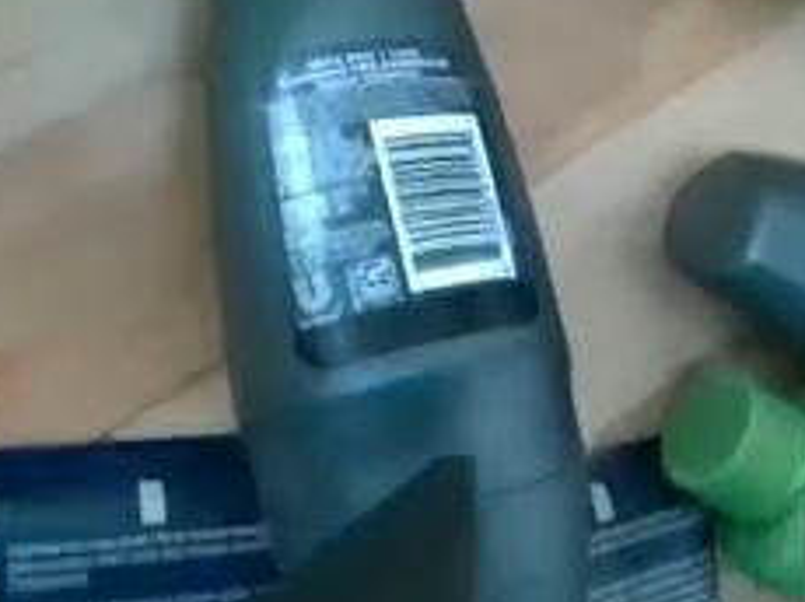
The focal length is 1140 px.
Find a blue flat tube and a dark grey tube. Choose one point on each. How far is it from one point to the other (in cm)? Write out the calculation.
Blue flat tube: at (117, 589), depth ~ 15.5 cm
Dark grey tube: at (379, 271), depth ~ 13.7 cm
Difference in the image plane ~ 5.8 cm
Depth difference = 15.5 - 13.7 = 1.8 cm
Total distance = sqrt(difference in the image plane**2 + depth difference**2) = sqrt(5.8**2 + 1.8**2) = 6.1 cm
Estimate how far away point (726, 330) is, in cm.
20.4
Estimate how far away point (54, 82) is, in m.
0.149
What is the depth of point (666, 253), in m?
0.195
